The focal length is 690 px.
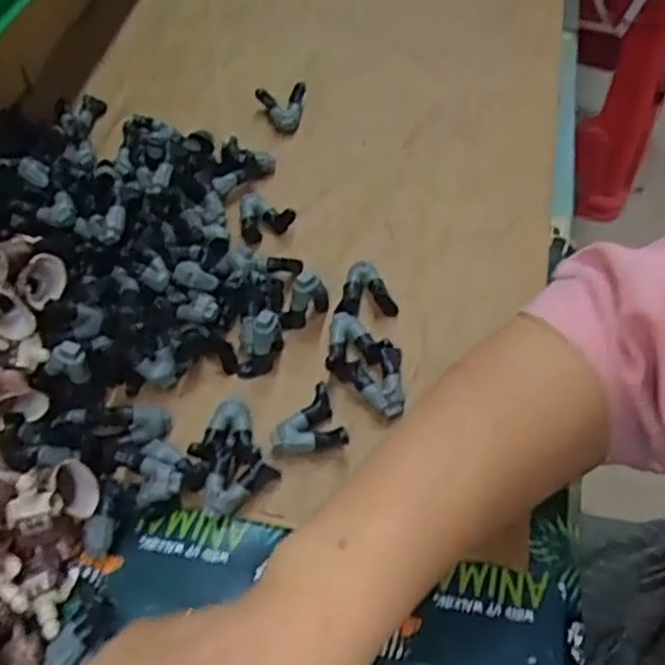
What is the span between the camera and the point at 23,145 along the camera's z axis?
1.698 ft

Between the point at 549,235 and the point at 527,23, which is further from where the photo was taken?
the point at 527,23

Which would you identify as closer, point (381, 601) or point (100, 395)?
point (381, 601)

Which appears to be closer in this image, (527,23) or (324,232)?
(324,232)

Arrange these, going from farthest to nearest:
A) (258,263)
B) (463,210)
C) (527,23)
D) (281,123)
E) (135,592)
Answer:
1. (527,23)
2. (281,123)
3. (463,210)
4. (258,263)
5. (135,592)

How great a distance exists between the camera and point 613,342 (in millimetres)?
275

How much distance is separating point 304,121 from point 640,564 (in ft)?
1.273

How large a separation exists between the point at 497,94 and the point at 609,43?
1.025m

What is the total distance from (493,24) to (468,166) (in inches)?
7.17

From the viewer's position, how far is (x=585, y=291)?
0.298m

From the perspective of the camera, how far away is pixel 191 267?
0.396 metres

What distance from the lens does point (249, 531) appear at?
1.138 ft

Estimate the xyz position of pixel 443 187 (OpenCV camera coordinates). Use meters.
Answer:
(0.078, -0.102, 0.490)

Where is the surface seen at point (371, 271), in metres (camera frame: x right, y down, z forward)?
(0.024, -0.037, 0.425)

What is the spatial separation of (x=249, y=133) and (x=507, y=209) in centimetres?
20.3

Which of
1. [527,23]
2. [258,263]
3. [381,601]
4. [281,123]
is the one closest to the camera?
[381,601]

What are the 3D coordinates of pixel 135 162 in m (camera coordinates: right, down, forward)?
(-0.132, -0.113, 0.463)

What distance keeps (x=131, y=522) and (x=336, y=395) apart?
0.422ft

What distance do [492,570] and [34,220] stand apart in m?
0.336

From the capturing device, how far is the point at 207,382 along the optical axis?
15.91 inches

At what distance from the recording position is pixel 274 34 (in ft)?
1.963

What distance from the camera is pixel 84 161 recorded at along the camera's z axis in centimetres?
50.5

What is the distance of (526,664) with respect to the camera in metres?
0.307
